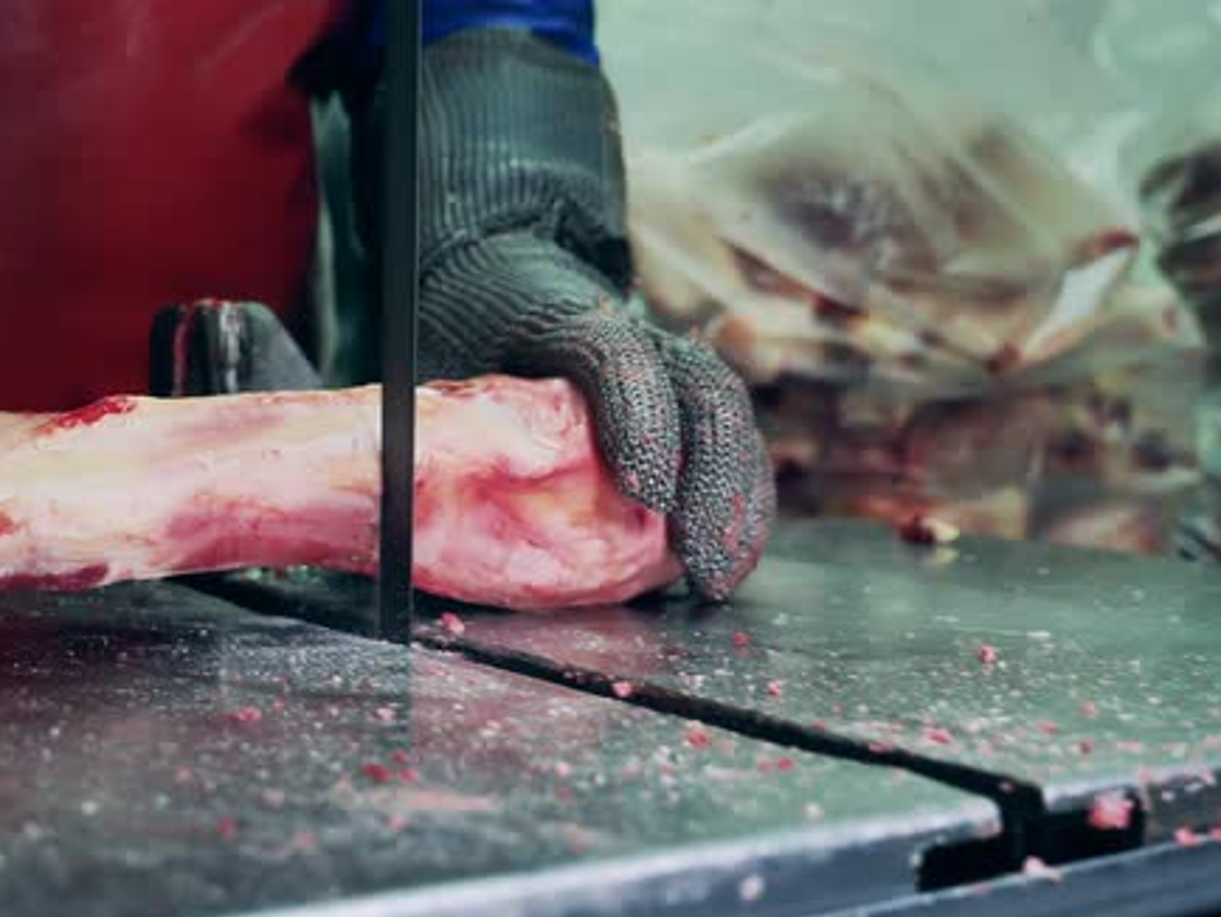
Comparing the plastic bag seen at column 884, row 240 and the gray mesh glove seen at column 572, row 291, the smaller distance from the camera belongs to the gray mesh glove.
